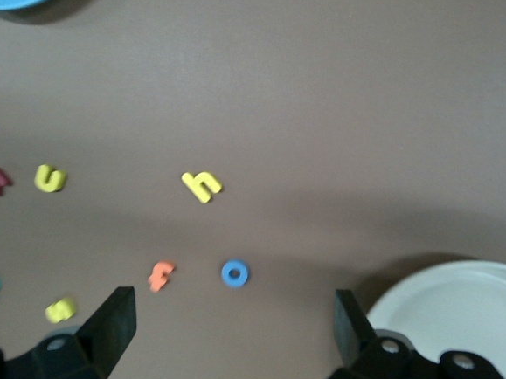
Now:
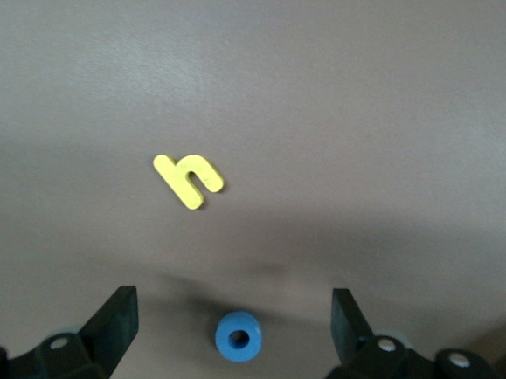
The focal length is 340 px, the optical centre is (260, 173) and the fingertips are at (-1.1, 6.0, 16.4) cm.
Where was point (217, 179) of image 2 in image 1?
[217, 185]
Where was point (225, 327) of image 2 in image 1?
[225, 268]
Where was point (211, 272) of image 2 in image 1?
[215, 236]
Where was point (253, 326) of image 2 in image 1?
[241, 267]
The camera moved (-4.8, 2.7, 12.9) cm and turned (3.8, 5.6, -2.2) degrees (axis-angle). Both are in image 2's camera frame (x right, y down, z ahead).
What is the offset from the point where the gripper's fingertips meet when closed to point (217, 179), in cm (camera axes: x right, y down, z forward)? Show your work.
Match in image 1: (217, 185)
Lens distortion: small
Without the rotation = (217, 185) rotated by (-3.8, -5.6, 2.2) degrees = (182, 206)
Shift in x = 182 - 217 = -35 px
Pixels from centre = 182 - 260 = -78 px
Depth = (focal length * move right - pixels from centre * move ahead) / shift = (340 * (-4.8) - (-78) * 12.9) / (-35) = (-1632 - (-1006.2)) / (-35) = -625.8 / (-35) = 17.9 cm
Right of the camera = (x - centre x) * depth / focal length = (217 - 260) * 17.9 / 340 = -2.3 cm
Down from the camera = (y - centre y) * depth / focal length = (179 - 173) * 17.9 / 340 = 0.3 cm
From the fingertips = (right, down, depth) - fingertips = (-2.3, 0.3, 17.9) - (-1.1, 6.0, 16.4) = (-1.2, -5.7, 1.5) cm
Would the fingertips close on that exact spot? no
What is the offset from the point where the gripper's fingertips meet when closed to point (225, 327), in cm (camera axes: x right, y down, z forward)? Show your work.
Match in image 1: (225, 268)
Lens distortion: small
Without the rotation = (225, 268) rotated by (-3.8, -5.6, 2.2) degrees = (186, 292)
Shift in x = 186 - 225 = -39 px
Pixels from centre = 186 - 260 = -74 px
Depth = (focal length * move right - pixels from centre * move ahead) / shift = (340 * (-4.8) - (-74) * 12.9) / (-39) = (-1632 - (-954.6)) / (-39) = -677.4 / (-39) = 17.4 cm
Right of the camera = (x - centre x) * depth / focal length = (225 - 260) * 17.4 / 340 = -1.8 cm
Down from the camera = (y - centre y) * depth / focal length = (327 - 173) * 17.4 / 340 = 7.9 cm
From the fingertips = (right, down, depth) - fingertips = (-1.8, 7.9, 17.4) - (-1.1, 6.0, 16.4) = (-0.7, 1.9, 1.0) cm
Would the fingertips close on that exact spot? no
